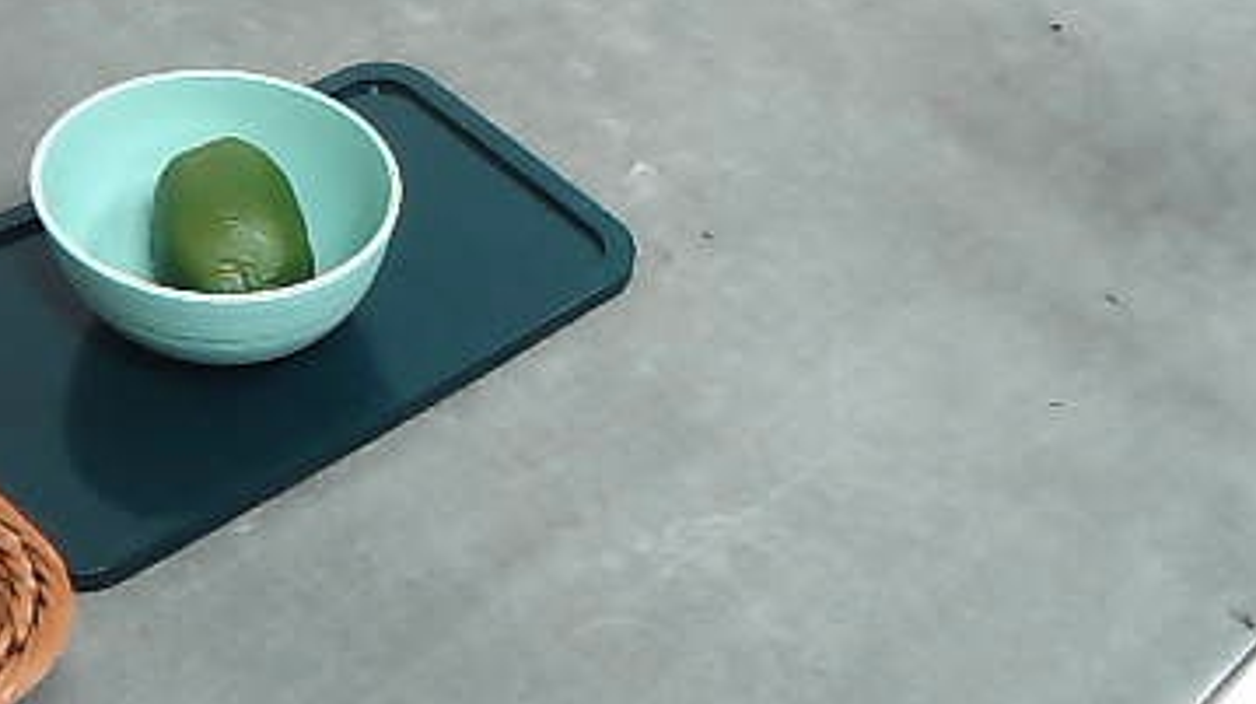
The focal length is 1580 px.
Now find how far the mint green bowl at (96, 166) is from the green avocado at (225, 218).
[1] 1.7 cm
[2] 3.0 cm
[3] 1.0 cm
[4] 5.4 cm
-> [4]
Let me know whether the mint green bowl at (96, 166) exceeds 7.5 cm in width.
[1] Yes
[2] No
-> [1]
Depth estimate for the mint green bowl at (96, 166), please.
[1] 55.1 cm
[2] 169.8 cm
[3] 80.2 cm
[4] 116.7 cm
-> [1]
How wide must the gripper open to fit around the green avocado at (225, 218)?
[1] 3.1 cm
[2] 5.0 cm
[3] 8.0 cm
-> [2]
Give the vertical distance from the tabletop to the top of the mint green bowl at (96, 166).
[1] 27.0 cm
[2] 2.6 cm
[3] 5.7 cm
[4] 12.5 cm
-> [3]
